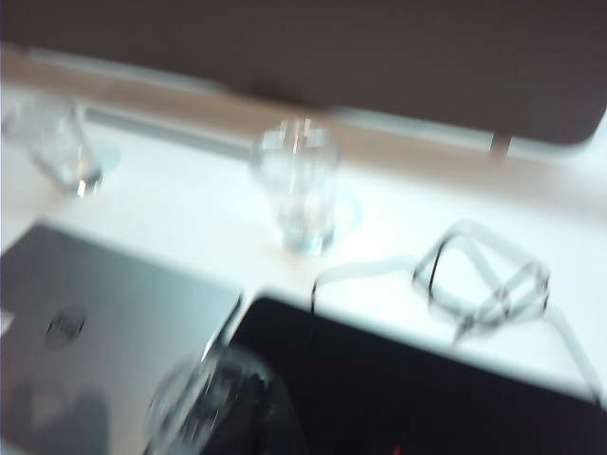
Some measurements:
### Gripper needs to go left or right to reach the laptop @ <106, 321>? Answer in JSON.
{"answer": "left"}

### Report the distance the laptop @ <106, 321> lies ahead of the fingertips along the gripper's heading. Report lengths in centimetres. A rough figure will do. Answer in JSON.
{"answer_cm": 28}

